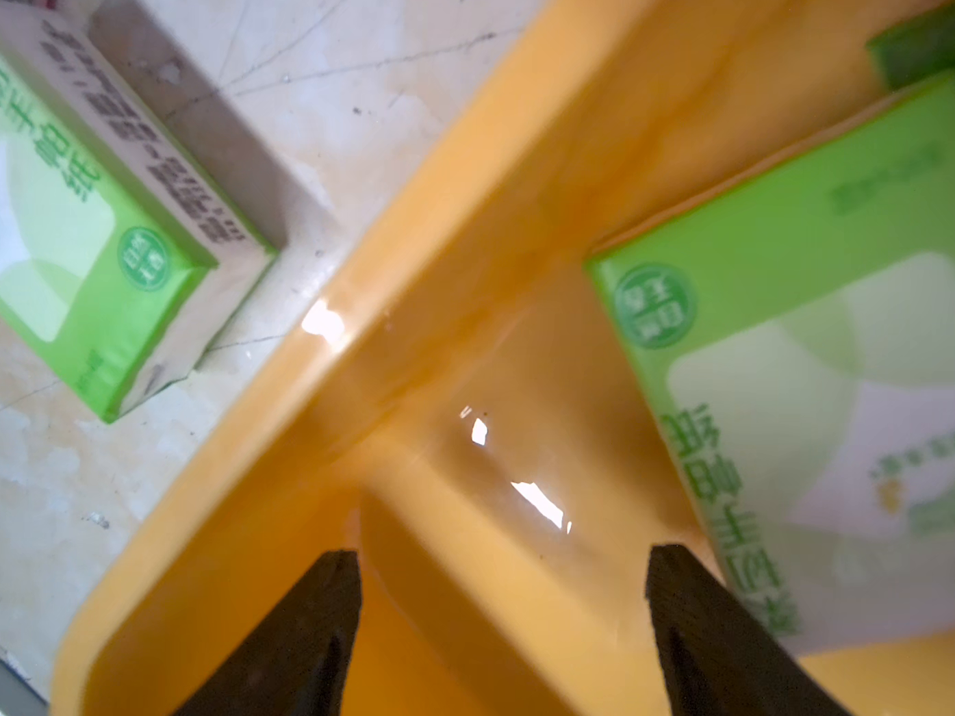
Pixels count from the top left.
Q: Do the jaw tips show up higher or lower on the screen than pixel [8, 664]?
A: higher
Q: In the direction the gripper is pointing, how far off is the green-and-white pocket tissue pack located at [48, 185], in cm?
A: 3.6 centimetres
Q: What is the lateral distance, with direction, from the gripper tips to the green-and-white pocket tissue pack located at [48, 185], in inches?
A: 3.8 inches left
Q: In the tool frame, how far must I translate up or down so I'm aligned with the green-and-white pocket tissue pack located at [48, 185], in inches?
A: 2.7 inches up
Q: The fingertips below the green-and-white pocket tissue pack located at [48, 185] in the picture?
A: yes
